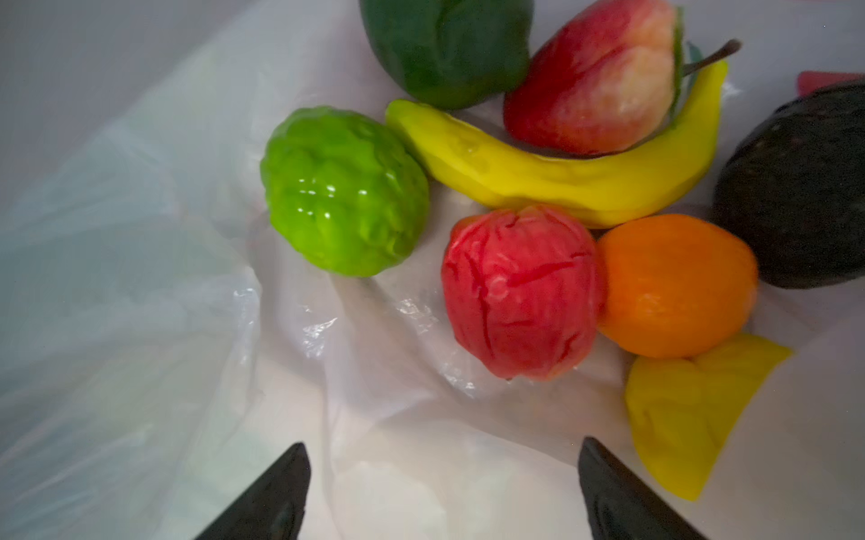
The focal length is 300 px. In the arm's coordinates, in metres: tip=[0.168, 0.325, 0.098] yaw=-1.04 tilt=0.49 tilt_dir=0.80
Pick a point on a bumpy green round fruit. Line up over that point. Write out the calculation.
Bumpy green round fruit: at (347, 190)
Going straight down, the gripper lands at: (457, 372)
Offset right in the image ≈ -0.038 m
Offset up in the image ≈ 0.084 m
Image right, in the arm's axes = (cos(yaw), sin(yaw)) = (cos(-1.04), sin(-1.04)) = (0.506, -0.862)
Image up, in the arm's axes = (-sin(yaw), cos(yaw)) = (0.862, 0.506)
Move = offset right × image right + offset up × image up = -0.038 × (0.506, -0.862) + 0.084 × (0.862, 0.506) = (0.053, 0.075) m
New position = tip + move = (0.168, 0.325) + (0.053, 0.075) = (0.221, 0.400) m
Distance to move = √(0.053² + 0.075²) = 0.092 m
Lined up to begin with (within 0.02 m)? 0.092 ≥ 0.02, so no
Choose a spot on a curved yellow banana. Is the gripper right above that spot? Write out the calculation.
Curved yellow banana: at (611, 190)
Going straight down, the gripper lands at: (457, 372)
Offset right in the image ≈ 0.072 m
Offset up in the image ≈ 0.090 m
Image right, in the arm's axes = (cos(yaw), sin(yaw)) = (cos(-1.04), sin(-1.04)) = (0.506, -0.862)
Image up, in the arm's axes = (-sin(yaw), cos(yaw)) = (0.862, 0.506)
Move = offset right × image right + offset up × image up = 0.072 × (0.506, -0.862) + 0.090 × (0.862, 0.506) = (0.114, -0.017) m
New position = tip + move = (0.168, 0.325) + (0.114, -0.017) = (0.282, 0.308) m
Distance to move = √(0.114² + (-0.017)²) = 0.115 m
Lined up (within 0.02 m)? 0.115 ≥ 0.02, so no
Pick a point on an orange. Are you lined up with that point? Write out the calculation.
Orange: at (680, 267)
Going straight down, the gripper lands at: (457, 372)
Offset right in the image ≈ 0.090 m
Offset up in the image ≈ 0.056 m
Image right, in the arm's axes = (cos(yaw), sin(yaw)) = (cos(-1.04), sin(-1.04)) = (0.506, -0.862)
Image up, in the arm's axes = (-sin(yaw), cos(yaw)) = (0.862, 0.506)
Move = offset right × image right + offset up × image up = 0.090 × (0.506, -0.862) + 0.056 × (0.862, 0.506) = (0.094, -0.049) m
New position = tip + move = (0.168, 0.325) + (0.094, -0.049) = (0.262, 0.276) m
Distance to move = √(0.094² + (-0.049)²) = 0.106 m
Lined up (within 0.02 m)? 0.106 ≥ 0.02, so no
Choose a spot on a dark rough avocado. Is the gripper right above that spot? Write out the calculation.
Dark rough avocado: at (788, 201)
Going straight down, the gripper lands at: (457, 372)
Offset right in the image ≈ 0.129 m
Offset up in the image ≈ 0.080 m
Image right, in the arm's axes = (cos(yaw), sin(yaw)) = (cos(-1.04), sin(-1.04)) = (0.506, -0.862)
Image up, in the arm's axes = (-sin(yaw), cos(yaw)) = (0.862, 0.506)
Move = offset right × image right + offset up × image up = 0.129 × (0.506, -0.862) + 0.080 × (0.862, 0.506) = (0.134, -0.071) m
New position = tip + move = (0.168, 0.325) + (0.134, -0.071) = (0.302, 0.254) m
Distance to move = √(0.134² + (-0.071)²) = 0.152 m
Lined up (within 0.02 m)? 0.152 ≥ 0.02, so no
